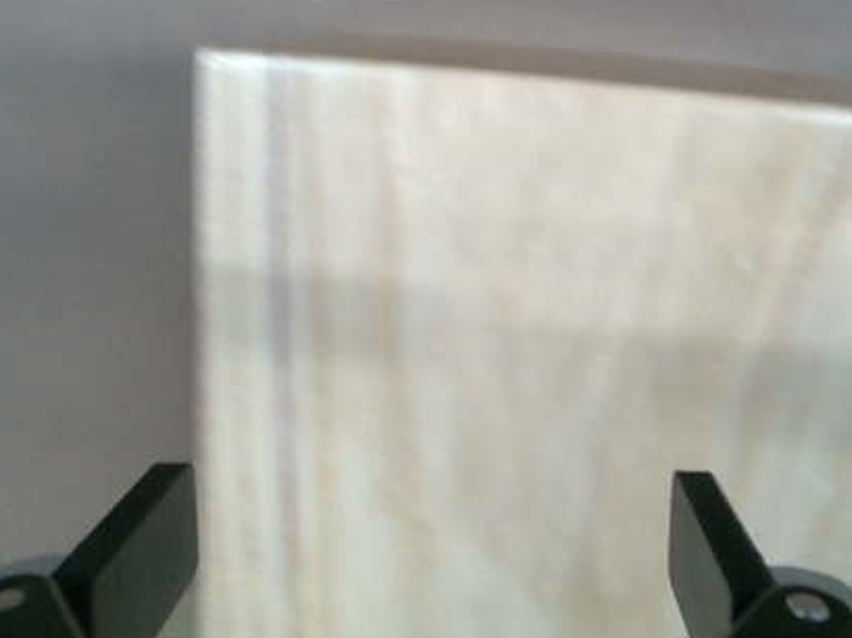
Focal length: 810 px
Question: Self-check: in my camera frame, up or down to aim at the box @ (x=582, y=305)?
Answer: up

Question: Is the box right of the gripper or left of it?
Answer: right

